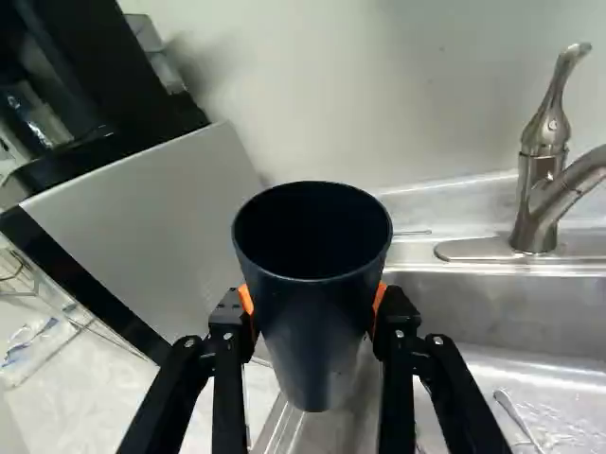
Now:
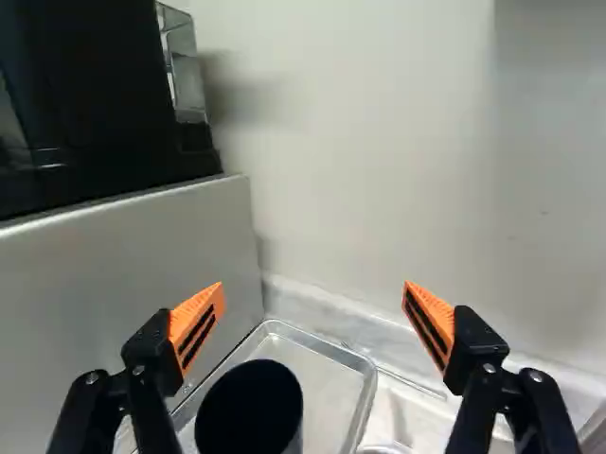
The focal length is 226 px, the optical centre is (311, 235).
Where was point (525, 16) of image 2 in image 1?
out of view
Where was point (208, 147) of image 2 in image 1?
[195, 107]
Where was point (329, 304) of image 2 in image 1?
hidden
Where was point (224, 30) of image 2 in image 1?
[174, 18]
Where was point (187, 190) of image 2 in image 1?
[191, 135]
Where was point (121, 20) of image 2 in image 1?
[111, 33]
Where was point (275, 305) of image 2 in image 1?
hidden
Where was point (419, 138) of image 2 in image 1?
[336, 34]
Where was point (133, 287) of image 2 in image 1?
[183, 201]
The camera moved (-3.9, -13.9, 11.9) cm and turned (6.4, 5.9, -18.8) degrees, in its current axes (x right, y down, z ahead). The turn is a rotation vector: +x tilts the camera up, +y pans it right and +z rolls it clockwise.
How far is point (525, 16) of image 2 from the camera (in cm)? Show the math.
In image 1: out of view, so can't triangulate
Depth by eye: about 20.7 cm
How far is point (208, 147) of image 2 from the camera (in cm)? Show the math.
In image 1: (195, 107)
Lens distortion: small
With the camera's turn undone = (195, 107) rotated by (-6.4, -5.9, 18.8) degrees = (217, 100)
Shift in y = 100 - 147 = -47 px
Pixels from centre = 100 - 235 = -135 px
Depth = (focal length * move down - pixels from centre * move ahead) / shift = (226 * (-13.9) - (-135) * 11.9) / (-47) = (-3141.4 - (-1606.5)) / (-47) = -1534.9 / (-47) = 32.7 cm
